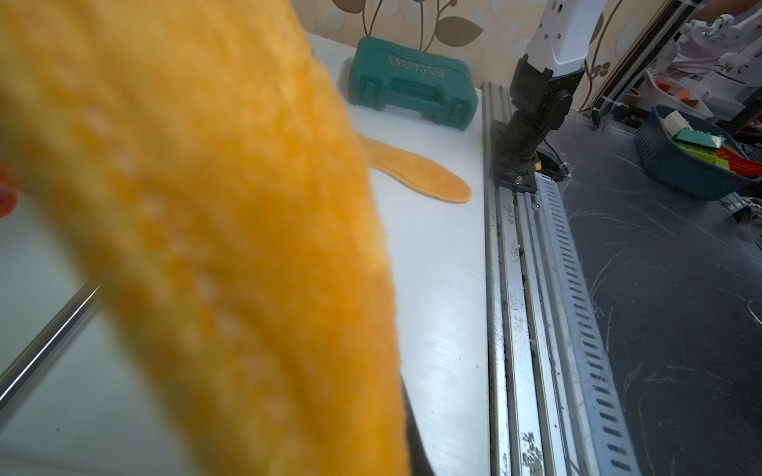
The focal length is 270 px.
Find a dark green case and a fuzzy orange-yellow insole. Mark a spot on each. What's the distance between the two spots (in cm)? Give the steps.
Dark green case: at (408, 78), depth ≈ 48.4 cm
Fuzzy orange-yellow insole: at (419, 172), depth ≈ 40.6 cm
Difference in the image plane ≈ 17.9 cm
Depth difference = 48.4 − 40.6 = 7.8 cm
Straight-line distance = √(difference in the image plane² + depth difference²) = √(17.9² + 7.8²) = 19.5 cm
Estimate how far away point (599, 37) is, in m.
0.591
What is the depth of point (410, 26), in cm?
66.0
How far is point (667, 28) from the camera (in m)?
0.531
